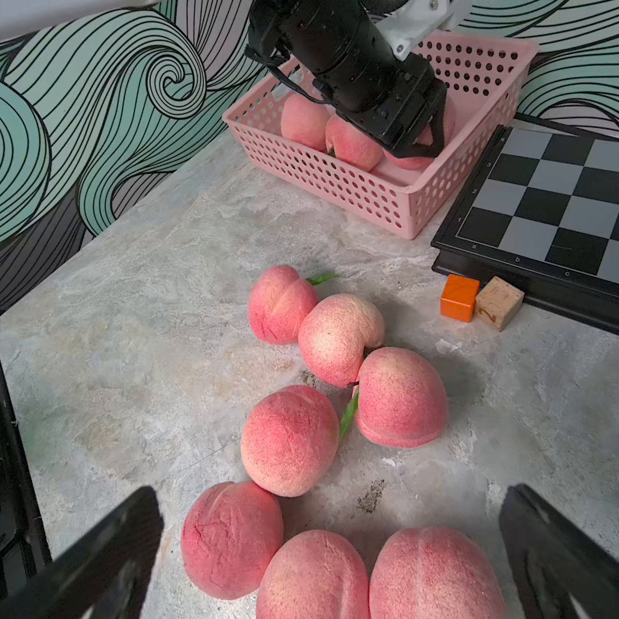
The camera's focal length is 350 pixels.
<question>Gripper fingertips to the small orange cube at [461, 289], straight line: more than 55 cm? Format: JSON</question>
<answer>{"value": false}</answer>
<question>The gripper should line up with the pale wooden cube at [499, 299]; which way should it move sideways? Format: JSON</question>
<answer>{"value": "right"}</answer>
